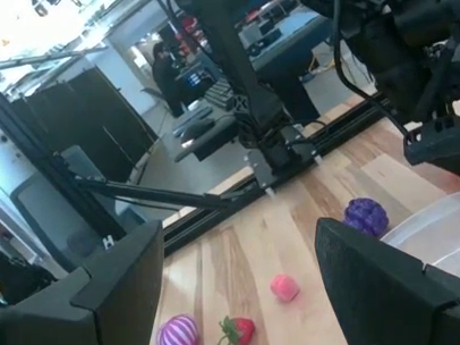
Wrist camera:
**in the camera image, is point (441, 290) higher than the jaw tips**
No.

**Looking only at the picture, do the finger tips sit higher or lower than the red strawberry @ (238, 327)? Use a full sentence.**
The finger tips are higher in the picture.

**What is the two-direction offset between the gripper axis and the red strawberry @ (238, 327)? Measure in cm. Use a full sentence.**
To center the red strawberry @ (238, 327) on the tool axis, the gripper moves 2.9cm to the right and 27.1cm down.

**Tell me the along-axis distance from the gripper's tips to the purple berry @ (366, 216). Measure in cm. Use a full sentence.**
Depth-wise, along the approach, the purple berry @ (366, 216) lies in front of the fingers by 28.8cm.

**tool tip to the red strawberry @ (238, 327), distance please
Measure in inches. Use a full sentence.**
The straight-line distance between the gripper tips and the red strawberry @ (238, 327) is 14.4in.

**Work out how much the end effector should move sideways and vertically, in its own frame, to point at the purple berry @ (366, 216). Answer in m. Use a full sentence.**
Aligning the claw with the purple berry @ (366, 216) in gripper coordinates takes 0.178m to the right and 0.147m down.

